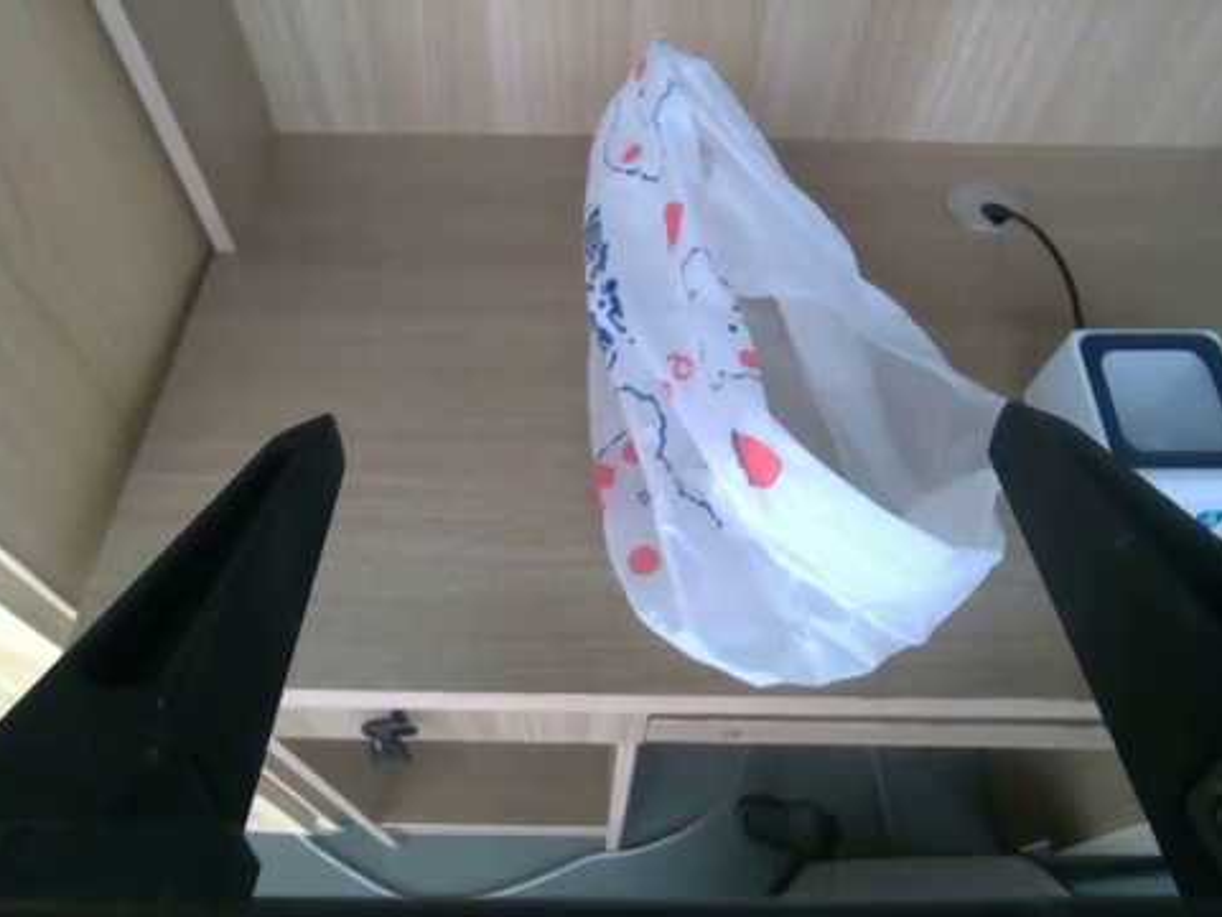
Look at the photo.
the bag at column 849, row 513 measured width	11.4 in
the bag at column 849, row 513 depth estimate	14.6 in
